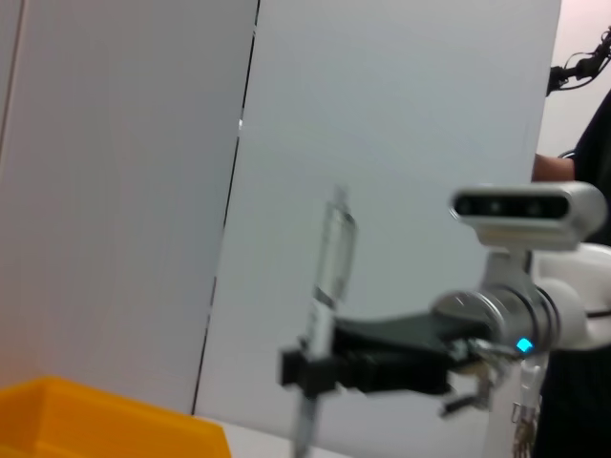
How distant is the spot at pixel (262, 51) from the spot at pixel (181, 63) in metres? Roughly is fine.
0.19 metres.
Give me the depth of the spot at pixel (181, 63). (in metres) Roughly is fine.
0.66 metres.
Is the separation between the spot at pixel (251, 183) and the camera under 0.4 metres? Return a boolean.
False
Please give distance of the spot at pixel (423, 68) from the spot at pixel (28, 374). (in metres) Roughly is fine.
0.59 metres.
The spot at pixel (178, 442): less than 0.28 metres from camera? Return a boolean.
False
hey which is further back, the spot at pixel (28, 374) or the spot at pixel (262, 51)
The spot at pixel (262, 51).
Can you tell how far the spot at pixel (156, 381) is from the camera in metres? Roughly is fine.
0.75 metres.
